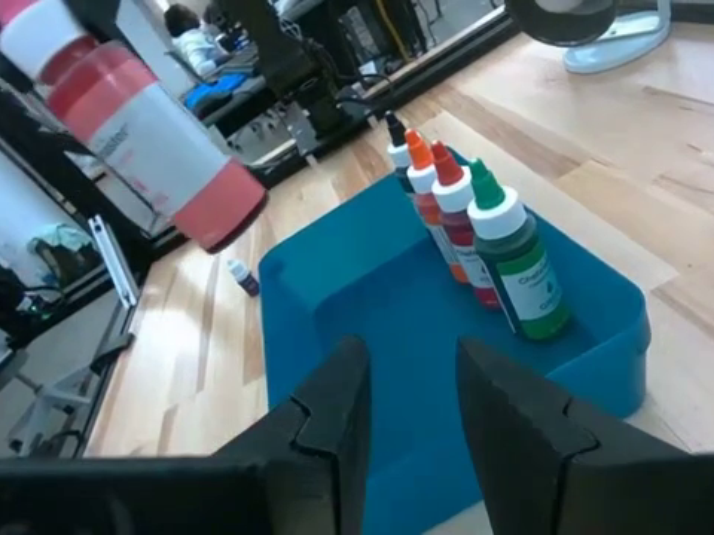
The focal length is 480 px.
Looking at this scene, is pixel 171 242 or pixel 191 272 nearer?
pixel 191 272

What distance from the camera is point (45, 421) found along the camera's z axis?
2348 mm

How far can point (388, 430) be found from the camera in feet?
0.997

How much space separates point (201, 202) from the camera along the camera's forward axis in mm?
177

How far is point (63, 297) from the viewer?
2.651ft

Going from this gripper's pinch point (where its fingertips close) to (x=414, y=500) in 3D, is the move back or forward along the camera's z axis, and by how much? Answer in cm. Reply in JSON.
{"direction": "forward", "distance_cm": 11.1}

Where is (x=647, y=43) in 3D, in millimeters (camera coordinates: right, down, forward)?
(289, -223, 471)

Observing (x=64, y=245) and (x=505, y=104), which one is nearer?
(x=505, y=104)

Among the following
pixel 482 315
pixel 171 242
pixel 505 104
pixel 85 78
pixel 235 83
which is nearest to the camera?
pixel 85 78

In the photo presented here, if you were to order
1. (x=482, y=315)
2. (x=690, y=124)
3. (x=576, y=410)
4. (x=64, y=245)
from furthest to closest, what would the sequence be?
(x=64, y=245) > (x=690, y=124) > (x=482, y=315) > (x=576, y=410)

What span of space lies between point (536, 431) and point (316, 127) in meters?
0.716

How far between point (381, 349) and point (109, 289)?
0.597 metres

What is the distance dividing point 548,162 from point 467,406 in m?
0.381

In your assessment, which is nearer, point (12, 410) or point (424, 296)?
point (424, 296)

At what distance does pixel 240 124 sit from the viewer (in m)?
1.154

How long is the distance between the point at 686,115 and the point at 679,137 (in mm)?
30

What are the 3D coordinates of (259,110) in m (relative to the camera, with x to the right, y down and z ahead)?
(-0.230, -0.372, 1.152)

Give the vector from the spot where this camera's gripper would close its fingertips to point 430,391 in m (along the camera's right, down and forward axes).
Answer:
(0.034, 0.060, 0.200)

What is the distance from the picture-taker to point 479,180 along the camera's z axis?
24.3 centimetres

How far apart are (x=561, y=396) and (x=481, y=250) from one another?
191 millimetres

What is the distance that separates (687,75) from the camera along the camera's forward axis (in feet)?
1.354

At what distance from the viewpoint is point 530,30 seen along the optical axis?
0.487m

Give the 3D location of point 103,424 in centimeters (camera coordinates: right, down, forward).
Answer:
(-25.4, 15.7, 48.6)

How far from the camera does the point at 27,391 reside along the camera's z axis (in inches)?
97.24

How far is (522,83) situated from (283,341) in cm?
43.1

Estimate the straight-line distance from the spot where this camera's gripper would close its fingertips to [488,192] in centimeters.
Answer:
15.5

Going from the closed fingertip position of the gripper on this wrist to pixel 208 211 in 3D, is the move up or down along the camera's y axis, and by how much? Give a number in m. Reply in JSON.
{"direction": "up", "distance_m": 0.040}
